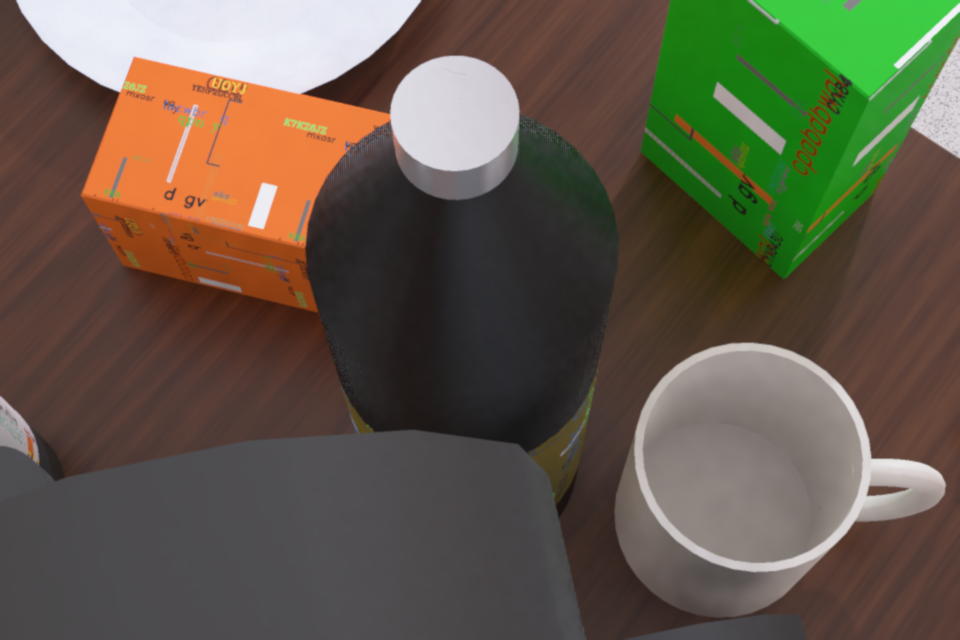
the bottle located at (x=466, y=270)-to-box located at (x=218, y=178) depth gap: 225 millimetres.
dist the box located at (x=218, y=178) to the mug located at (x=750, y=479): 251 millimetres.
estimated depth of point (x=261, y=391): 662 millimetres.
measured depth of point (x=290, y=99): 625 millimetres.
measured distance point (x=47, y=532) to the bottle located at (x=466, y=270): 194 millimetres.
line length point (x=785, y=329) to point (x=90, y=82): 336 millimetres.
